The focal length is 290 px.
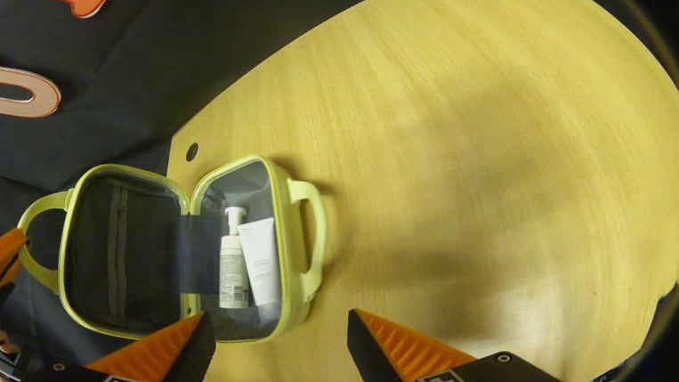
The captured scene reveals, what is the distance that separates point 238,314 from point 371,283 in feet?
0.77

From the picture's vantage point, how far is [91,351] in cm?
47.8

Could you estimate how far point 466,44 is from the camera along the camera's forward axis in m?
0.34

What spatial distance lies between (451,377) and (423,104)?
0.36m

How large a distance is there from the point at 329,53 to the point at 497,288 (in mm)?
490

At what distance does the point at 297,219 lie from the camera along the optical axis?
1.181 ft

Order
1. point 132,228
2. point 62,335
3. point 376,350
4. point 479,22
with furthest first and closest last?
1. point 62,335
2. point 132,228
3. point 479,22
4. point 376,350

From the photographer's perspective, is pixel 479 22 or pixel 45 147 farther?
pixel 45 147

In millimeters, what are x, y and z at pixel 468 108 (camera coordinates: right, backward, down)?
(168, -324, -115)

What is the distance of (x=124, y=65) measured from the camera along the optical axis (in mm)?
394

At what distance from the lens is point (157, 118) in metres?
0.61

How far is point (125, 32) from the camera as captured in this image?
32.5cm

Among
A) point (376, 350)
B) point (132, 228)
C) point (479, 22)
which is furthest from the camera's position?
point (132, 228)

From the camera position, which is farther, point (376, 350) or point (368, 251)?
point (368, 251)

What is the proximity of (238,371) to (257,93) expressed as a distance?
615 mm

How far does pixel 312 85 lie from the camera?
1.584ft

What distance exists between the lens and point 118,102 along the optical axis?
1.591ft

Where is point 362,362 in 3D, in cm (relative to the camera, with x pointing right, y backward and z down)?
(1.6, -11.0, 8.8)

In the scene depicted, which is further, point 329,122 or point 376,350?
point 329,122

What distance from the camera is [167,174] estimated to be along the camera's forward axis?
27.48 inches

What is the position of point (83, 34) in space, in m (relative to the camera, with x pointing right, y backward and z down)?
(-0.413, -0.268, -0.322)

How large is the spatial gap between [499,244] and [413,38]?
1.164 feet

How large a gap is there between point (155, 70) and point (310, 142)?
37.5 cm
